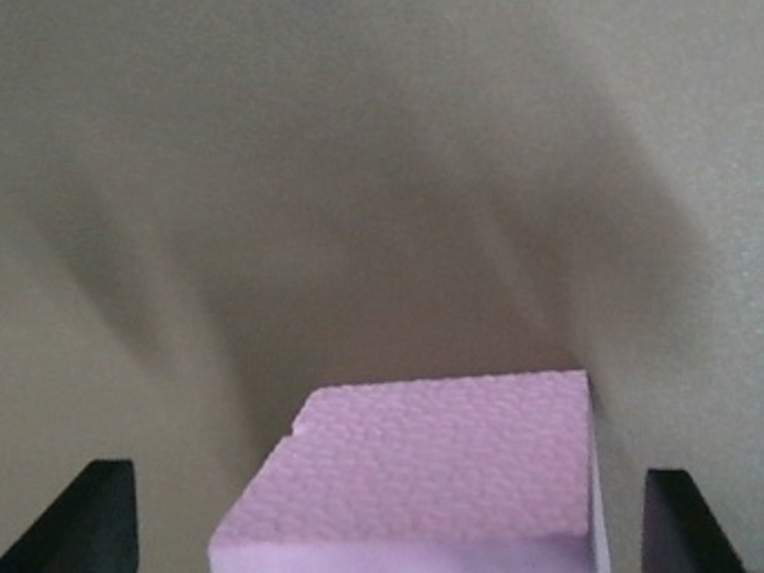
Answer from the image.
Lateral shift needed to align the end effector with the pink block (cm)? Answer: right 0.5
